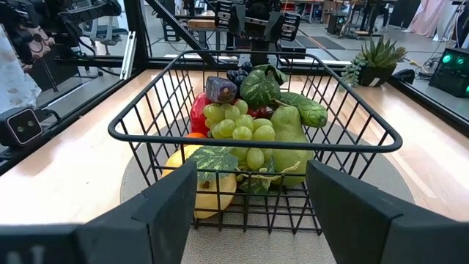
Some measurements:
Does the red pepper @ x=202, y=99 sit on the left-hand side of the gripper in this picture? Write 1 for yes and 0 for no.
1
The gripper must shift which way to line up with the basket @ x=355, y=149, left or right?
Relative to the gripper, the basket @ x=355, y=149 is on the right.
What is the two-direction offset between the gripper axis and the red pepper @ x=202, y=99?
To line the gripper up with the red pepper @ x=202, y=99 in its own frame, it should move 5.8 cm to the left and 2.7 cm down.
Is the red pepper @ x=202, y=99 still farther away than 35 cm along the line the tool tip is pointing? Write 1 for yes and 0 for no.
0
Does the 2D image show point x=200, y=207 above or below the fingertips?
In the 2D image, point x=200, y=207 is below the fingertips.
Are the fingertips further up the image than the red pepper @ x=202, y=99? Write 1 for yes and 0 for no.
0.
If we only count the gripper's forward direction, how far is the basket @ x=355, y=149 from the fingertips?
The fingertips would draw level with the basket @ x=355, y=149 after a forward move of 4.7 cm.
